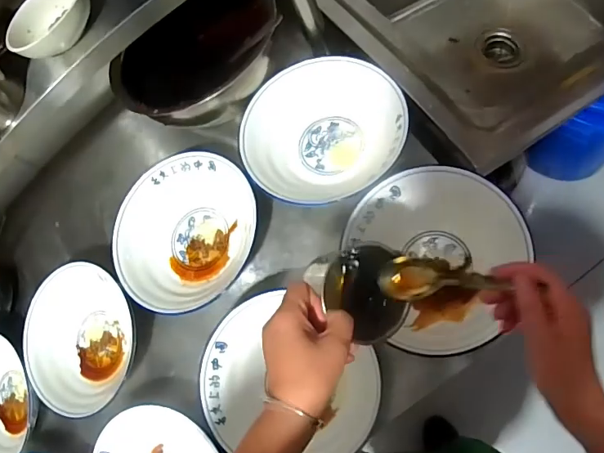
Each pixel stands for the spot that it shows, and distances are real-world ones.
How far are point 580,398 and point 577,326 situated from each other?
0.06 meters

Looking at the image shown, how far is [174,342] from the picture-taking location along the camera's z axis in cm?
79.5

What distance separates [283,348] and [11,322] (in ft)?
2.23

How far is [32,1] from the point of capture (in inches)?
20.44

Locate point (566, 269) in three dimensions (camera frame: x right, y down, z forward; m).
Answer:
(0.783, 0.102, 1.351)

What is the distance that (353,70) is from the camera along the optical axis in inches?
31.24

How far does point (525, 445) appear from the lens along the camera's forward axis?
3.895 feet

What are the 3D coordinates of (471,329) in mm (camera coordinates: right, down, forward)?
(219, 130, 617)

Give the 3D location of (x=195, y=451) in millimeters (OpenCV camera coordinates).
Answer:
(-178, 349, 735)

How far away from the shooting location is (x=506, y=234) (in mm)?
712

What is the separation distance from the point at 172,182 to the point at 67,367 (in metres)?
0.36

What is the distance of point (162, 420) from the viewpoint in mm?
797

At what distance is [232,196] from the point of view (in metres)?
0.81

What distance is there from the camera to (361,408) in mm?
597

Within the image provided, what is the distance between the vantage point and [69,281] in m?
0.81

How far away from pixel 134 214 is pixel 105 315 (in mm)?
178
